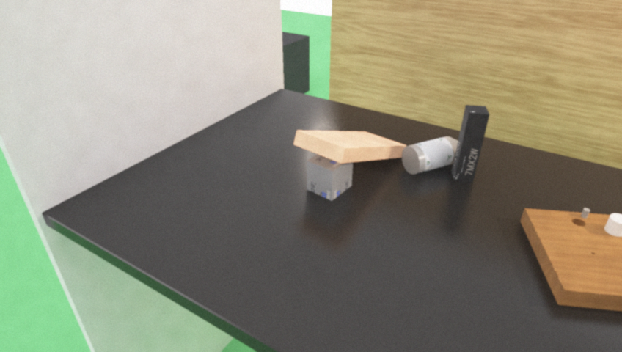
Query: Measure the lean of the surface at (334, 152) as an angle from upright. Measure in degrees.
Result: about 22°
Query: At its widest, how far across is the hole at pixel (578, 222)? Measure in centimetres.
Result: about 2.0 centimetres
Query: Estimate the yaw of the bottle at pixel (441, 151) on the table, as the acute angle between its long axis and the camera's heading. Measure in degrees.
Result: about 65°
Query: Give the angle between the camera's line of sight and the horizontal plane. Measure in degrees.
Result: about 32°
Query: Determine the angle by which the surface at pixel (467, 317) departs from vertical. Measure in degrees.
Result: about 90°
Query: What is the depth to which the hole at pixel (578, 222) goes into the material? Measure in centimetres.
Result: about 1.1 centimetres
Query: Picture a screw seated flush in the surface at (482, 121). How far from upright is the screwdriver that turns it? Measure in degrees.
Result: about 90°
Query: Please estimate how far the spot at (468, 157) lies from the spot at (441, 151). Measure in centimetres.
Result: about 5.6 centimetres
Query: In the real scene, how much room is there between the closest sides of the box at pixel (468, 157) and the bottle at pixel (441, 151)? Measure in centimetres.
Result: about 0.6 centimetres
